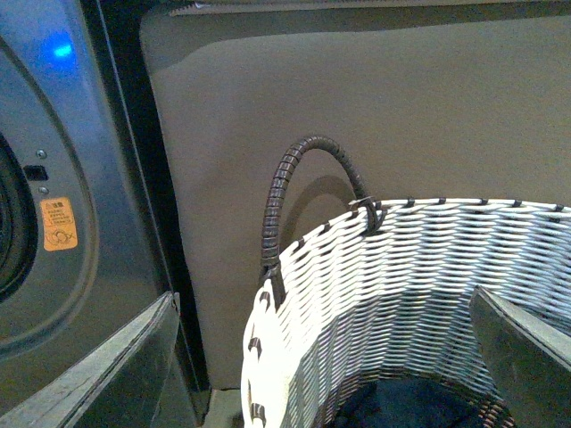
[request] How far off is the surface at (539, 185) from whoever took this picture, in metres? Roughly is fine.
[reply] 0.35 m
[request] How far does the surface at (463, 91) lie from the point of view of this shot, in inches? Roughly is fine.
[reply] 12 in
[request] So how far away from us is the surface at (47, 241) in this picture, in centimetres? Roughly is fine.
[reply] 37 cm
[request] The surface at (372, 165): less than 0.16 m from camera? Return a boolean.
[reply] false
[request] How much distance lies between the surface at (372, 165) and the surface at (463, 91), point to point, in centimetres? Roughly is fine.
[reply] 10 cm
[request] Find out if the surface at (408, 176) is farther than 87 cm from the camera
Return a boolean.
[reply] false
